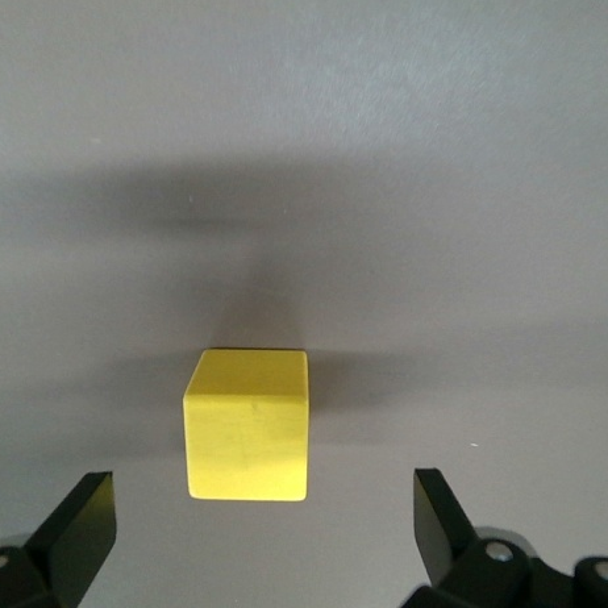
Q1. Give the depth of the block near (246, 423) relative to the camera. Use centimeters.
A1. ~20.3 cm

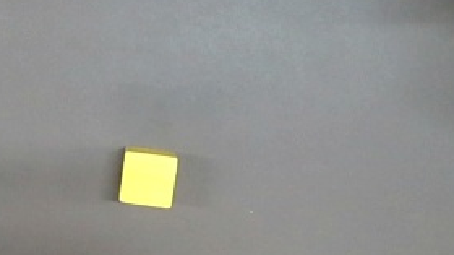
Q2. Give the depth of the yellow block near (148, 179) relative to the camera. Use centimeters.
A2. ~59.0 cm

